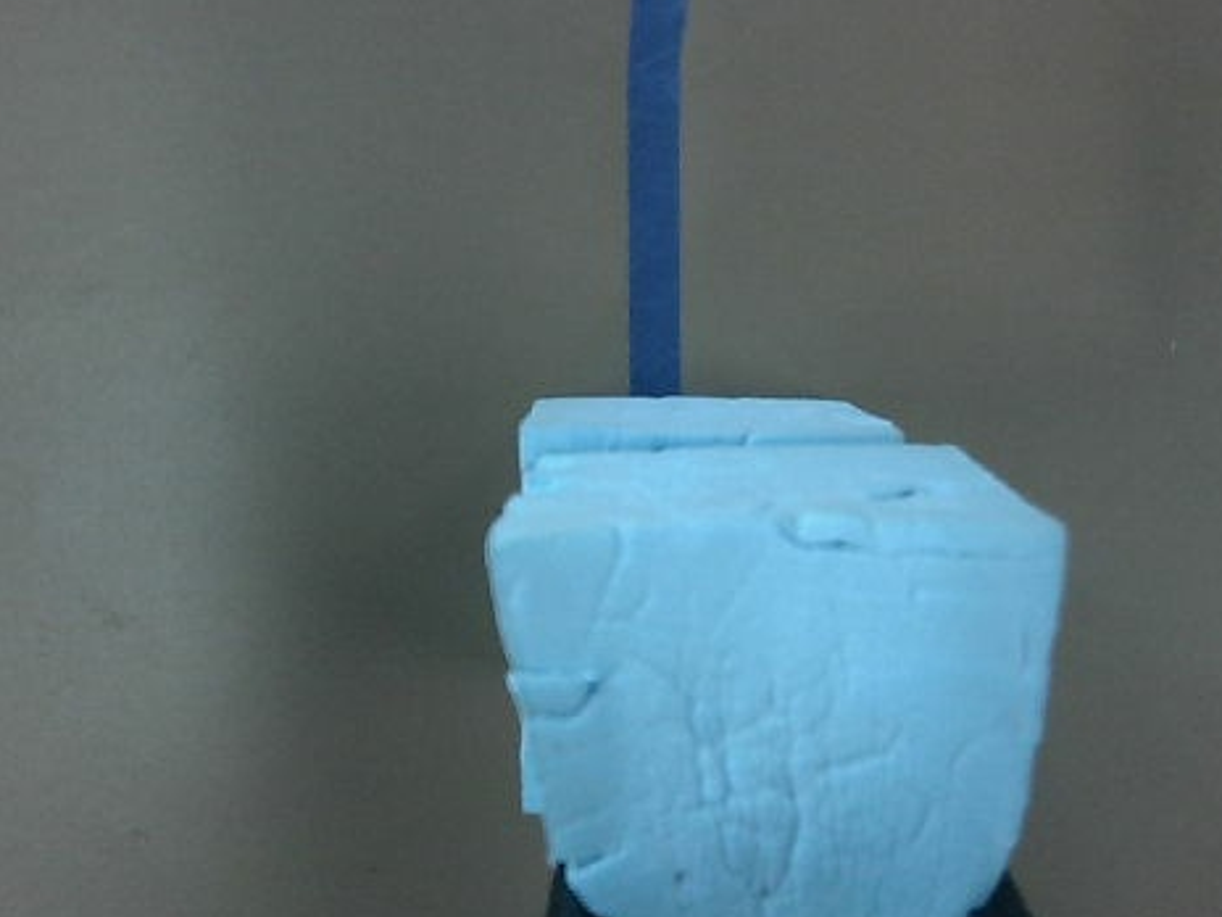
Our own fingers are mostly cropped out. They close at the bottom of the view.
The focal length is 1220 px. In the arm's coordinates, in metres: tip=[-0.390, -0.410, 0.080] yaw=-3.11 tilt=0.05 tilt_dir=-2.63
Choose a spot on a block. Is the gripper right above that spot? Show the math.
Block: pixel (780, 649)
Spot straight below the gripper: (773, 906)
Error right in the picture ≈ -0.001 m
Error up in the picture ≈ 0.039 m
Picture right, in the arm's axes = (cos(yaw), sin(yaw)) = (cos(-3.11), sin(-3.11)) = (-1.000, -0.032)
Picture up, in the arm's axes = (-sin(yaw), cos(yaw)) = (0.032, -1.000)
Move = error right × picture right + error up × picture up = -0.001 × (-1.000, -0.032) + 0.039 × (0.032, -1.000) = (0.002, -0.039) m
Goal = tip + move = (-0.390, -0.410) + (0.002, -0.039) = (-0.388, -0.449) m
Distance to move = √(0.002² + (-0.039)²) = 0.039 m
Lined up (within 0.02 m)? 0.039 ≥ 0.02, so no
